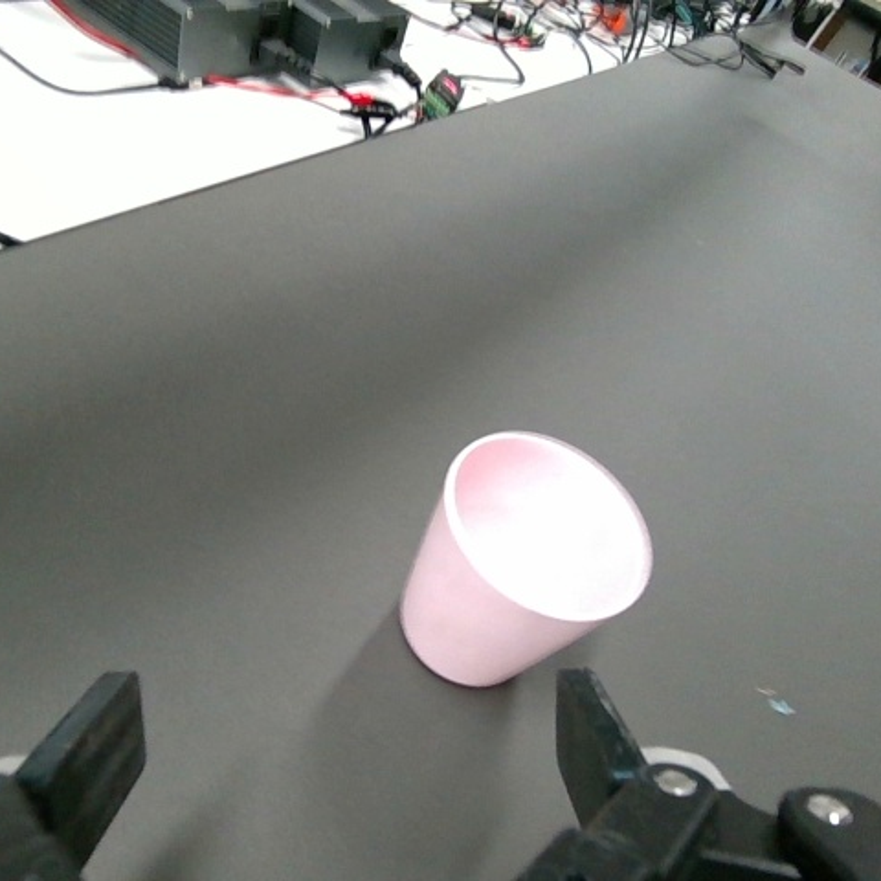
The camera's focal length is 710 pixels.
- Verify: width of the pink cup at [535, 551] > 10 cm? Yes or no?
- no
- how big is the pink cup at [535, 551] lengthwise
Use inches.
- 3.9 in
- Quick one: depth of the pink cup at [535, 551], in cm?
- 28.3 cm
